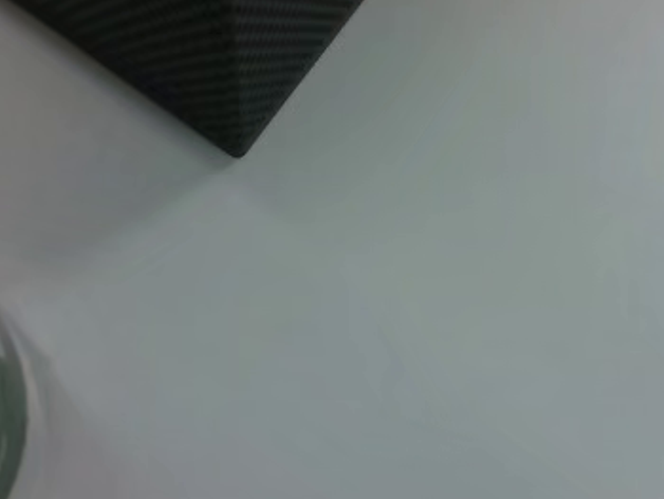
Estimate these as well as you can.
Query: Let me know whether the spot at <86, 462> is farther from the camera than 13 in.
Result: no
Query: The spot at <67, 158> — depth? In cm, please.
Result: 22.5 cm
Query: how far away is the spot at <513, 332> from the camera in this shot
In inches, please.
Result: 8.7 in
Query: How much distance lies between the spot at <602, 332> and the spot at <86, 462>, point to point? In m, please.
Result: 0.099 m
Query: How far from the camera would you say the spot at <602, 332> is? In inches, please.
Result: 8.7 in
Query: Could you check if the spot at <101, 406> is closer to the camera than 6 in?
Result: no
